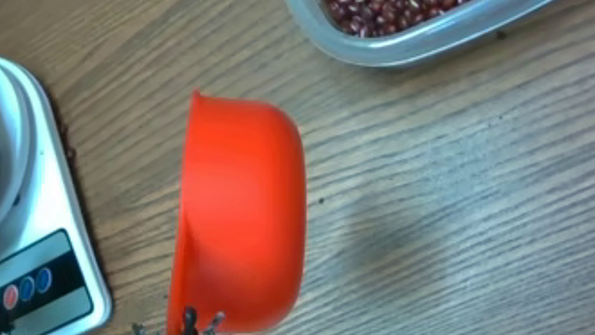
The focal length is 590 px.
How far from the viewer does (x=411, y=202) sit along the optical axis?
312 mm

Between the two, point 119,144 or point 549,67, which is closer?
point 549,67

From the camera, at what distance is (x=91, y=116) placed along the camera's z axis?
1.248 ft

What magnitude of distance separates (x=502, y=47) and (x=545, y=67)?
0.072ft

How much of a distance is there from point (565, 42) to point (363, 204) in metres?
0.124

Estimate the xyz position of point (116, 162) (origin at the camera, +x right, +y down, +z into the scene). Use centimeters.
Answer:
(-11.8, -0.3, 36.8)

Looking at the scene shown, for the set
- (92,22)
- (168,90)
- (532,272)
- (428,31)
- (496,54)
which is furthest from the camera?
(92,22)

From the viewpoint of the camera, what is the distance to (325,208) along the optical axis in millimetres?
323

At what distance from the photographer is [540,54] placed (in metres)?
0.308

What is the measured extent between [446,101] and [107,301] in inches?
8.74

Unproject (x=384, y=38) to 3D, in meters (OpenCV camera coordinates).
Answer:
(0.035, -0.054, 0.254)

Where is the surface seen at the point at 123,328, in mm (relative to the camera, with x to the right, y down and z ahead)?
(-106, 98, 345)

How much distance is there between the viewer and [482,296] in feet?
0.968

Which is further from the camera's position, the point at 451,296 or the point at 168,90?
the point at 168,90

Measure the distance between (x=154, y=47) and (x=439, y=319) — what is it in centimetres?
23.5

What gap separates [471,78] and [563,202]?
73 mm

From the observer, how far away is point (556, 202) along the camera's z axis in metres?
0.294

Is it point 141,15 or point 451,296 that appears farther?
point 141,15

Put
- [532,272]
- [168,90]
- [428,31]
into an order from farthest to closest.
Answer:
[168,90]
[532,272]
[428,31]

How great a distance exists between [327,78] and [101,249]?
17.5 centimetres

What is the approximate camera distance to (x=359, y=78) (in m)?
0.332

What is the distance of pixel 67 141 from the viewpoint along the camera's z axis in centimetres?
38.2

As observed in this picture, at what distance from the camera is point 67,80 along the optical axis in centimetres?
39.2
